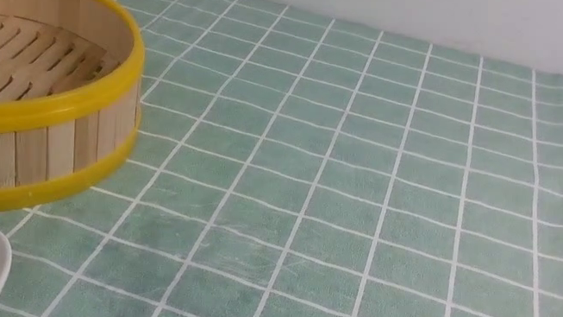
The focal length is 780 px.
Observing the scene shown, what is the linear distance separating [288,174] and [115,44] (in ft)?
0.484

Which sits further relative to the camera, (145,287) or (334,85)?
(334,85)

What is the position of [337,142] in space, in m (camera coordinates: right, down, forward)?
(0.041, -0.012, 0.583)

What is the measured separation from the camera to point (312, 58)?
2.322ft

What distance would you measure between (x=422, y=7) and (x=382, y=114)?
0.610 feet

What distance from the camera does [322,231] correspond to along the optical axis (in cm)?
48.3

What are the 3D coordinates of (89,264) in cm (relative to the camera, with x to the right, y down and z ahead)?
(-10.4, 5.7, 41.3)

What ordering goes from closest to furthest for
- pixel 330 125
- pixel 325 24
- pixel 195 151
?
pixel 195 151
pixel 330 125
pixel 325 24

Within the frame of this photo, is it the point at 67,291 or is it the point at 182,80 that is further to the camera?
the point at 182,80

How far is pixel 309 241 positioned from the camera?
0.471m

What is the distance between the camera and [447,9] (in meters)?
0.773

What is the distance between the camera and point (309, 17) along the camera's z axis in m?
0.793

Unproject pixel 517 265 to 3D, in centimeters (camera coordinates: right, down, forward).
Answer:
(14.4, 6.6, 49.3)

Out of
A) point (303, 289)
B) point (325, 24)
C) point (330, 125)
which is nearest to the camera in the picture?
point (303, 289)

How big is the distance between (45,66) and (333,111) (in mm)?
223

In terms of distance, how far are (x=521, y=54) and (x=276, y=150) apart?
0.328 m

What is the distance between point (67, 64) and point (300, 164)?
177 millimetres

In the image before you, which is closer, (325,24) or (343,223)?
(343,223)

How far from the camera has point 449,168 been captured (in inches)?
22.95

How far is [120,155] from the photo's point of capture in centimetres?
49.2

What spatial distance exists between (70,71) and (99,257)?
0.170 meters

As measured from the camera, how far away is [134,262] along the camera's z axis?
1.386 feet

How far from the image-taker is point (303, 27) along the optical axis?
0.766 m
